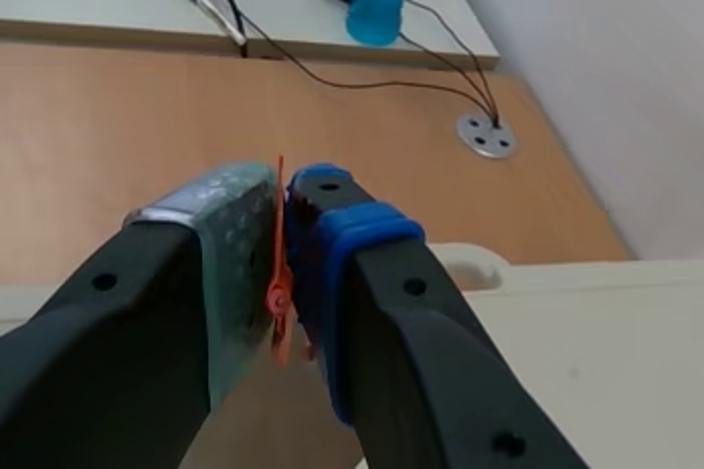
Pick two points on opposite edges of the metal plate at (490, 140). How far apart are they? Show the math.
Physical span ≈ 7.0 cm
Edges: (458, 127), (516, 145)
Span in the image = sqrt((516 - 458)^2 + (145 - 127)^2) = 61 px
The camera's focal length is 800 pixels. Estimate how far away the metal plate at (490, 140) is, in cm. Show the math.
Depth = focal length * physical span / span in the image = 800 * 7.0 / 61 = 91.8 cm
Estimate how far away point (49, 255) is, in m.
0.629
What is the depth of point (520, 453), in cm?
6.5
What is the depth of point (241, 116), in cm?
80.7
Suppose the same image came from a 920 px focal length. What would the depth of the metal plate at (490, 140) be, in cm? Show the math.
Depth = focal length * physical span / span in the image = 920 * 7.0 / 61 = 105.6 cm
